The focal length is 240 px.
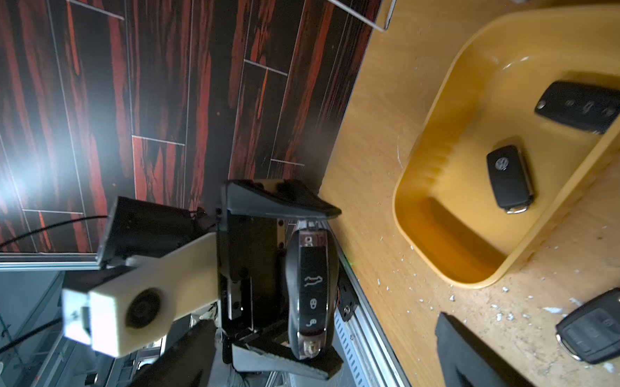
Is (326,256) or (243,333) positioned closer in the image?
(326,256)

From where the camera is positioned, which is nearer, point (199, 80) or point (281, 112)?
point (199, 80)

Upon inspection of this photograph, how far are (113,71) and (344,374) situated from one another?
780 millimetres

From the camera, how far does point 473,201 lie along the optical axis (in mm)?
288

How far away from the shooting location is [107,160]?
599 mm

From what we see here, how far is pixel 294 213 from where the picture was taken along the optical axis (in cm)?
15.1

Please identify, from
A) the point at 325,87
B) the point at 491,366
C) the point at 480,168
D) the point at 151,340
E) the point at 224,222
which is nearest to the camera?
the point at 491,366

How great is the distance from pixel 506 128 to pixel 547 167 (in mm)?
60

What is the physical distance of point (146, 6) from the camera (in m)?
0.480

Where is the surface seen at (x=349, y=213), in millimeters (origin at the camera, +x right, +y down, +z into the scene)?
(97, 46, 561)

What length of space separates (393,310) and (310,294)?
33.3cm

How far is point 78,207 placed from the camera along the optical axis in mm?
636

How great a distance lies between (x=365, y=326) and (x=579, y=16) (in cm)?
47.9

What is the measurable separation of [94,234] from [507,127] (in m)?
0.954

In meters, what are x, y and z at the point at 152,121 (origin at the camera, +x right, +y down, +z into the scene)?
(-0.375, -0.161, 0.583)

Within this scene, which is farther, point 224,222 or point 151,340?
point 224,222

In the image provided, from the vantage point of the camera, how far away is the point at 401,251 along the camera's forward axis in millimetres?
397

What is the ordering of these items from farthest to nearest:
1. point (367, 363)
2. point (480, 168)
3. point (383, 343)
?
point (367, 363) → point (383, 343) → point (480, 168)

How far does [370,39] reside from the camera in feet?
1.798

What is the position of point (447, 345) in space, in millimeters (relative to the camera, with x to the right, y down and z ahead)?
(53, 55, 87)

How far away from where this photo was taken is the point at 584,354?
0.181 meters

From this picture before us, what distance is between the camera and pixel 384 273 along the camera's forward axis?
42.9cm

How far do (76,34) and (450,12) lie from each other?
0.676 m
